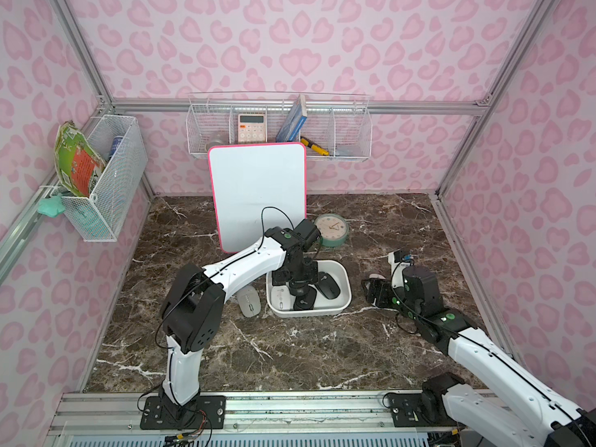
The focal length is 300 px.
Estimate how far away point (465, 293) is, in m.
0.955
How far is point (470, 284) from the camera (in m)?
0.989
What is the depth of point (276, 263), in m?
0.629
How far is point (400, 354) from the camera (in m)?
0.839
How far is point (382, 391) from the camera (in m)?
0.786
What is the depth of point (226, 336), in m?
0.876
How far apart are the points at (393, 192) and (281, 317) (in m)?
0.703
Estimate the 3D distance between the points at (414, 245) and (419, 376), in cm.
43.3
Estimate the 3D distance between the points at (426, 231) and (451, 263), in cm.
14.3
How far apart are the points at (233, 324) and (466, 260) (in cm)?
82.4
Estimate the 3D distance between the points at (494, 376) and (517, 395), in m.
0.038
